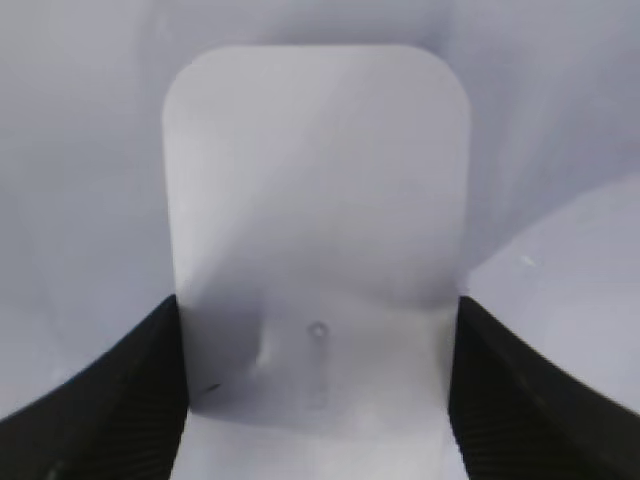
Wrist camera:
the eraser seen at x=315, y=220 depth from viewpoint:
10.3 cm
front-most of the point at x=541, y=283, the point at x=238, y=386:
The point at x=238, y=386
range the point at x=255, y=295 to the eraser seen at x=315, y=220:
2.1 cm
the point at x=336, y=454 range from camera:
11.7 cm
